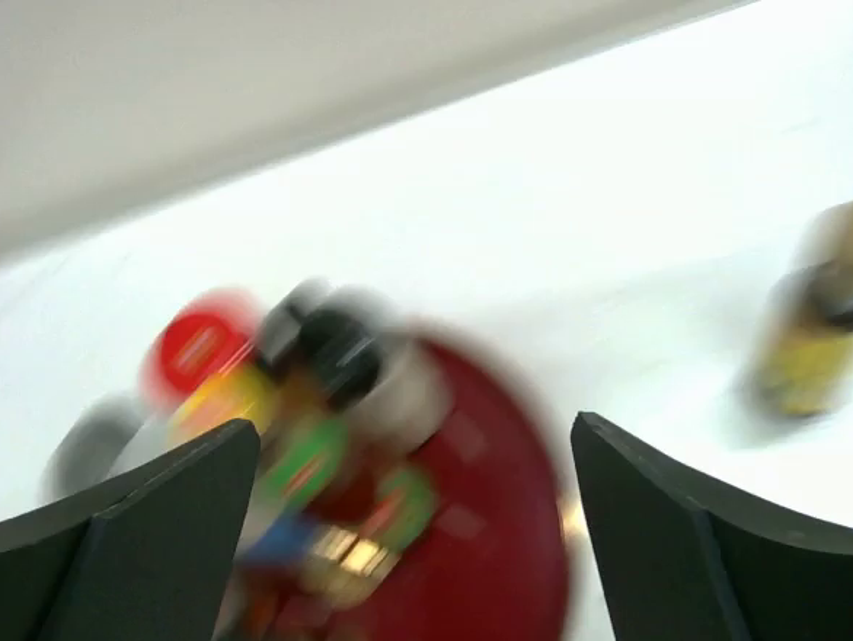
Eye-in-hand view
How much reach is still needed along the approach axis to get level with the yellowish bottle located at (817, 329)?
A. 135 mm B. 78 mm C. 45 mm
B.

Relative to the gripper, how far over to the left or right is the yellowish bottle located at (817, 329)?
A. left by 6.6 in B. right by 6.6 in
B.

